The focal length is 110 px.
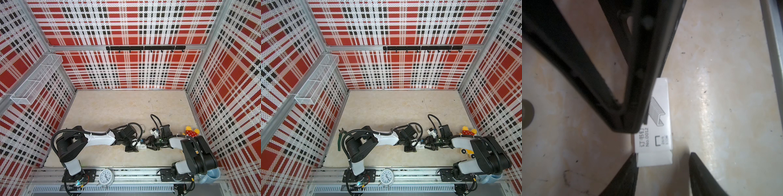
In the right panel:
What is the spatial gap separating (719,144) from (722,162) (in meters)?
0.015

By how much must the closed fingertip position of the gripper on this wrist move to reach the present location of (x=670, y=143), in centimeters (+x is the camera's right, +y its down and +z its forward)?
(0.5, -1.7, -0.9)

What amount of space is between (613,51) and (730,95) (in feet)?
0.403

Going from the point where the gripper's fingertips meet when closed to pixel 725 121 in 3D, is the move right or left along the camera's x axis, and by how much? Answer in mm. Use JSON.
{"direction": "right", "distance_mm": 60}

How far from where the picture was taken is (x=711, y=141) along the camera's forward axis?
9.8 cm

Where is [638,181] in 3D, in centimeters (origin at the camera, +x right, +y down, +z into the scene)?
(-1.1, 6.8, 10.0)

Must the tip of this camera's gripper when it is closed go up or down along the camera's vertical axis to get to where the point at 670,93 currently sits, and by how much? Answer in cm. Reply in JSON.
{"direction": "up", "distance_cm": 5.4}

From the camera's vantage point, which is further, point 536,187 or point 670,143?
point 536,187

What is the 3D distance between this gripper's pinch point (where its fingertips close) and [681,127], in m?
0.031

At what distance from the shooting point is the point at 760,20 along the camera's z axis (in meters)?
0.105

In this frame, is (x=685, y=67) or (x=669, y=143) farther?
(x=685, y=67)

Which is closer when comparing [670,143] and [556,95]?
[670,143]

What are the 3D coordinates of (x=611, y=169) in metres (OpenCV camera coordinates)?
(-0.036, 0.059, 0.103)

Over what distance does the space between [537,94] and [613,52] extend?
7.9 centimetres

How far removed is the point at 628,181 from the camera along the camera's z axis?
7.5 centimetres

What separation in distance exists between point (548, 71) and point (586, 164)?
3.56 inches

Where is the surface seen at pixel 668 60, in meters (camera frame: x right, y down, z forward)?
(0.016, -0.035, 0.109)

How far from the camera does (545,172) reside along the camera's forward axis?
108mm

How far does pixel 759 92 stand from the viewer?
0.322 ft

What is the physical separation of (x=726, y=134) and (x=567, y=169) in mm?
146

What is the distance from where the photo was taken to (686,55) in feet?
0.355

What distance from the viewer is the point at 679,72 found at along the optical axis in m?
0.107

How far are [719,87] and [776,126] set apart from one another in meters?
0.064

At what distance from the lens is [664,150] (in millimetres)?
85

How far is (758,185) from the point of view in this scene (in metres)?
0.090
